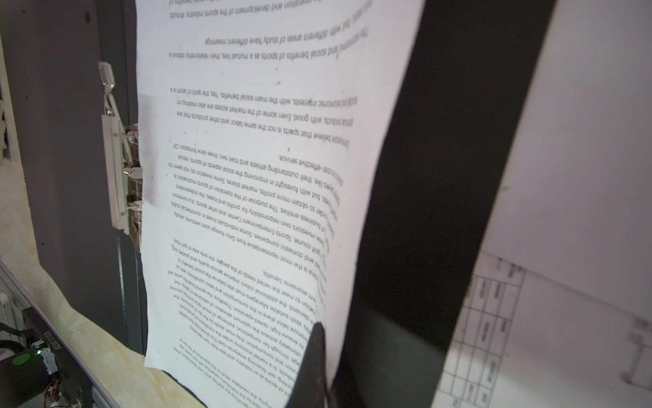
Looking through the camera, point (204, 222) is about 146 mm away.
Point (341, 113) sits 94 mm from the camera.
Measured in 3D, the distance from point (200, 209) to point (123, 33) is 121 mm.
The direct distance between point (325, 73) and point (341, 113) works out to 17 mm.
